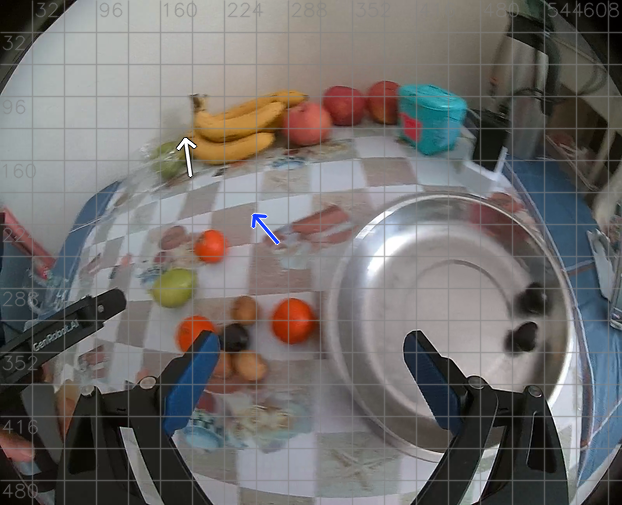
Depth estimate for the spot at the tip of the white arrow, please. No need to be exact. around 348 mm
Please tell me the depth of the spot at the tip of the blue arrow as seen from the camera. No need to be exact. around 276 mm
